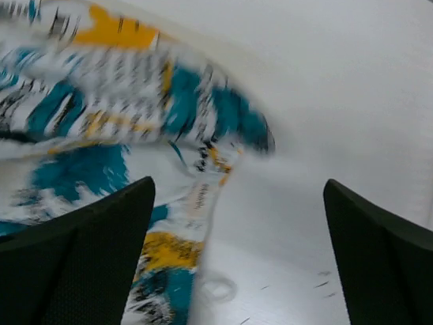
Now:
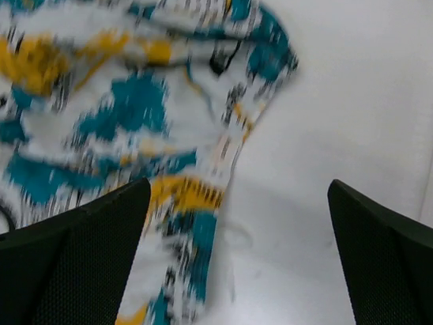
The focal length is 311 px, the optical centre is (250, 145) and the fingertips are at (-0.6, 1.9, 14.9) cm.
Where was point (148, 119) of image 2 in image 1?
[110, 175]
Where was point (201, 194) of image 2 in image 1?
[176, 250]
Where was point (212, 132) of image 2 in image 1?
[183, 185]
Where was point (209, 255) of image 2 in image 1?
[186, 316]
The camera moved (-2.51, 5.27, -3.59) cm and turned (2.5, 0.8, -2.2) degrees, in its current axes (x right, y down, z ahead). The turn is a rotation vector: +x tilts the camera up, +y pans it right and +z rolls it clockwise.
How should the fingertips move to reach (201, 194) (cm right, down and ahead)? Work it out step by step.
In image 1: (176, 250)
Lens distortion: small
With the camera's turn undone = (176, 250) rotated by (-2.5, -0.8, 2.2) degrees = (166, 263)
Disparity in y = 263 − 194 = 69 px
Pixels from centre = 263 − 145 = 118 px
Depth = (focal length × move down − pixels from centre × move ahead) / disparity = (311 × 5.27 − 118 × (-3.59)) / 69 = (1638.97 − (-423.62)) / 69 = 2062.59 / 69 = 29.9 cm
Right of the camera = (x − centre x) × depth / focal length = (201 − 250) × 29.9 / 311 = -4.7 cm
Down from the camera = (y − centre y) × depth / focal length = (194 − 145) × 29.9 / 311 = 4.7 cm
From the fingertips = (right, down, depth) − fingertips = (-4.7, 4.7, 29.9) − (-0.6, 1.9, 14.9) = (-4.1, 2.8, 15.0) cm
Would the fingertips close on that exact spot? no
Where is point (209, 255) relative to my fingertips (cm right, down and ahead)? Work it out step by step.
In image 1: (186, 316)
Lens distortion: small
With the camera's turn undone = (186, 316) rotated by (-2.5, -0.8, 2.2) degrees = (173, 332)
Disparity in y = 332 − 255 = 77 px
Pixels from centre = 332 − 145 = 187 px
Depth = (focal length × move down − pixels from centre × move ahead) / disparity = (311 × 5.27 − 187 × (-3.59)) / 77 = (1638.97 − (-671.33)) / 77 = 2310.3 / 77 = 30.0 cm
Right of the camera = (x − centre x) × depth / focal length = (209 − 250) × 30.0 / 311 = -4.0 cm
Down from the camera = (y − centre y) × depth / focal length = (255 − 145) × 30.0 / 311 = 10.6 cm
From the fingertips = (right, down, depth) − fingertips = (-4.0, 10.6, 30.0) − (-0.6, 1.9, 14.9) = (-3.4, 8.7, 15.1) cm
Would the fingertips close on that exact spot? no
